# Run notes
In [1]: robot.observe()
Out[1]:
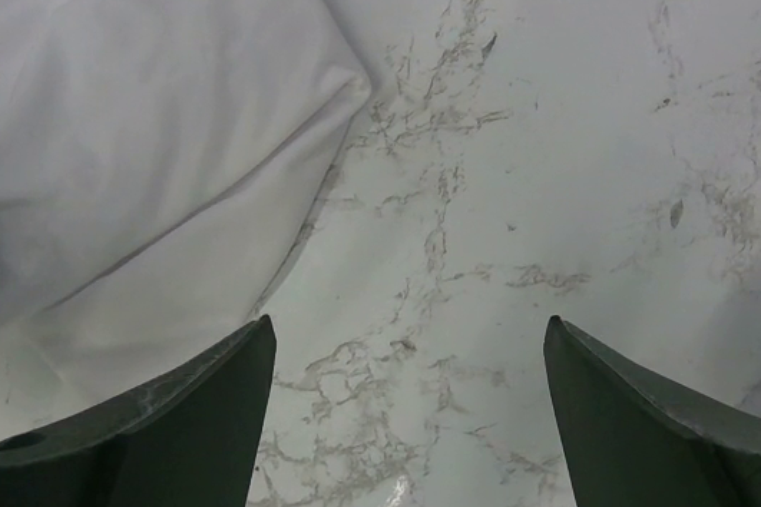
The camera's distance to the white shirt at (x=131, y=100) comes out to 31.1 centimetres.
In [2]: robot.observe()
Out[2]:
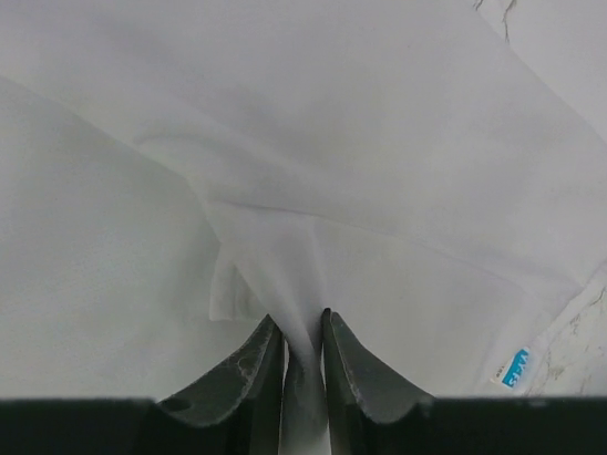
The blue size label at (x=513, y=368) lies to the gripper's right.
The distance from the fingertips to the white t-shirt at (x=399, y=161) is 7.6 centimetres.
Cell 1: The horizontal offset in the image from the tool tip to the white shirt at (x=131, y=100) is 15.5 centimetres left.
